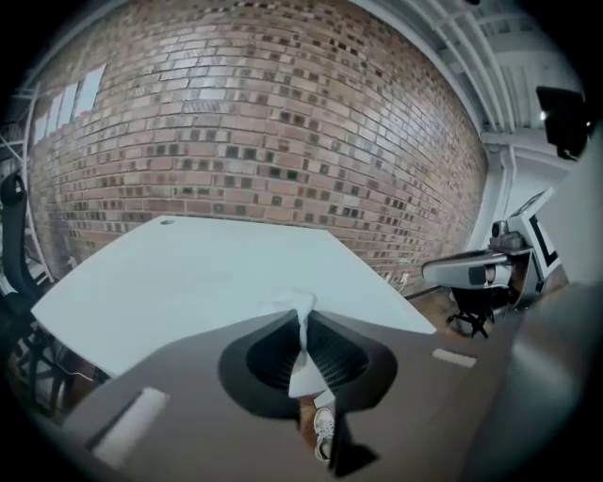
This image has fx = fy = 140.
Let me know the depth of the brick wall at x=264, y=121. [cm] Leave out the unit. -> 46.7
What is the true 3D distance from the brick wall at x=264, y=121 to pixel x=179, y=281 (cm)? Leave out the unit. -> 62.0
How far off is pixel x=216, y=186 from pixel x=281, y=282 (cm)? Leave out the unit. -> 50.5
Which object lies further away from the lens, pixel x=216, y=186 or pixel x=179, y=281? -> pixel x=216, y=186
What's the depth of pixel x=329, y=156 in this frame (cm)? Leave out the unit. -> 59.1
